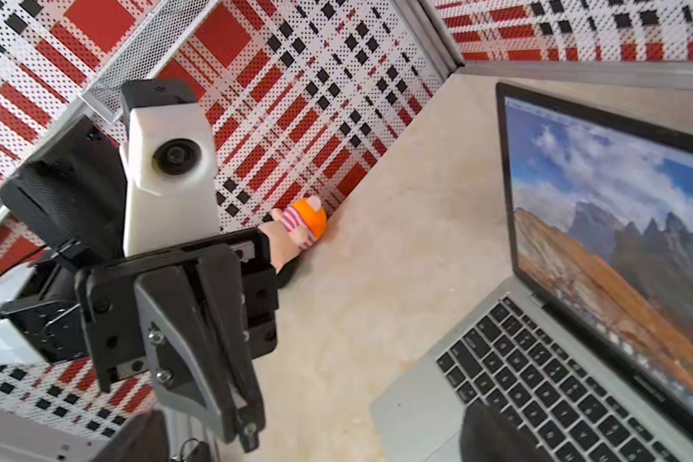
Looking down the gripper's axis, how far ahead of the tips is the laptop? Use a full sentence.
Ignoring sideways offset, the laptop is ahead of the fingertips along the approach axis by 136 mm.
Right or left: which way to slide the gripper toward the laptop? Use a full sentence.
To bring the tool in line with the laptop, nudge it right.
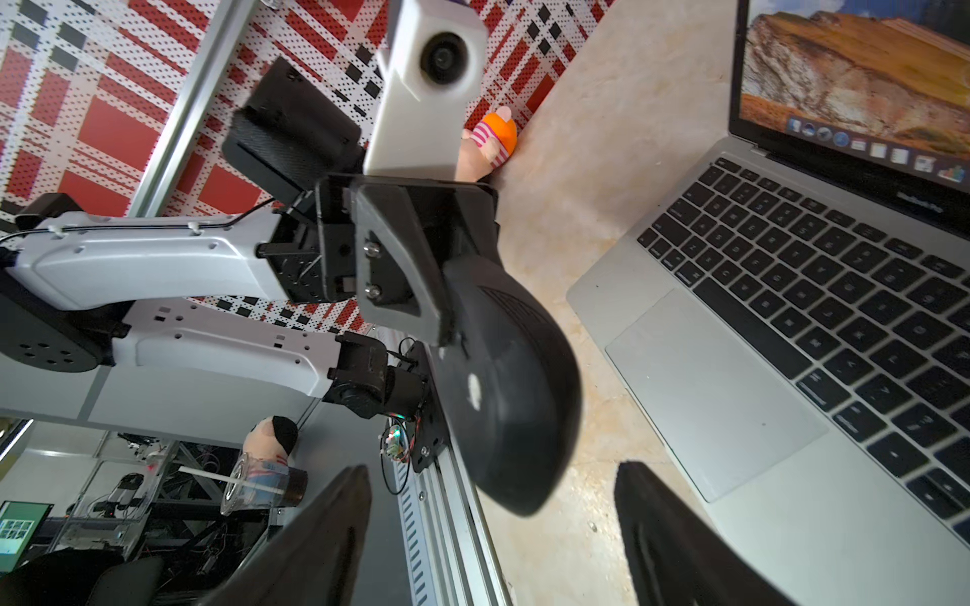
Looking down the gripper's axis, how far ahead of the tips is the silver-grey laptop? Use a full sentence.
Ignoring sideways offset, the silver-grey laptop is ahead of the fingertips along the approach axis by 153 mm.
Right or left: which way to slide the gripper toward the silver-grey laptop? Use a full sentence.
To bring the tool in line with the silver-grey laptop, nudge it right.
